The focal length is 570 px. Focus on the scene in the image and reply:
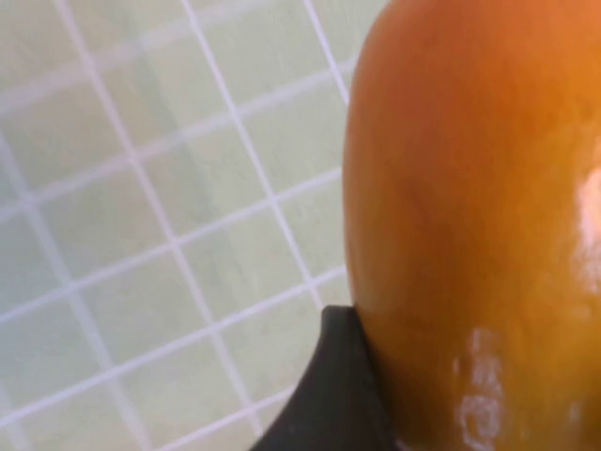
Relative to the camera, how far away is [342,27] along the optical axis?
0.828ft

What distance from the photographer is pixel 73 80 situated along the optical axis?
0.244 m

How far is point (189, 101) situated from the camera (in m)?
0.248

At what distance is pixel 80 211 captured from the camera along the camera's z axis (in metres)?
0.247

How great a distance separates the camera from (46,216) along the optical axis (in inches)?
9.68

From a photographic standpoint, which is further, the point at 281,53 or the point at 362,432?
the point at 281,53

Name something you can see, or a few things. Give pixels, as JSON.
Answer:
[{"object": "held mango", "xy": [479, 226]}]

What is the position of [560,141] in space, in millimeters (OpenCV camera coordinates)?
(32, -12, 71)

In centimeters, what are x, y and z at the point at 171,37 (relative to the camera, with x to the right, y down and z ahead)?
(-5.4, -8.6, 24.6)

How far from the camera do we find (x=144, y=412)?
252 millimetres

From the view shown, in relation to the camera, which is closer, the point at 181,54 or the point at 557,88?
the point at 557,88

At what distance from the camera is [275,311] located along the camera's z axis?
254 mm

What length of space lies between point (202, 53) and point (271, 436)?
0.211 metres

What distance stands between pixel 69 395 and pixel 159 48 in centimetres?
15.5

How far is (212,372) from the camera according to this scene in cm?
25.3
